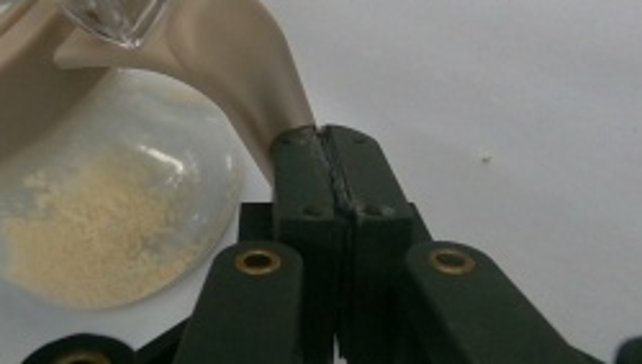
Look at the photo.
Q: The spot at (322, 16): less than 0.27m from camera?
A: yes
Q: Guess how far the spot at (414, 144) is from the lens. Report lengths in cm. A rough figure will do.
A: Its depth is about 16cm.
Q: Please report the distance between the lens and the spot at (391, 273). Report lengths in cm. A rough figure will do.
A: Estimated at 8cm.
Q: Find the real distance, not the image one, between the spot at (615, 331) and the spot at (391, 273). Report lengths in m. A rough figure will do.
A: I get 0.09m.
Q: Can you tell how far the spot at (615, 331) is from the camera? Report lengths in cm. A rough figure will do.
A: Estimated at 13cm.
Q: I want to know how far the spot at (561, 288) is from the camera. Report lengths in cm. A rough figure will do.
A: I'd say 14cm.
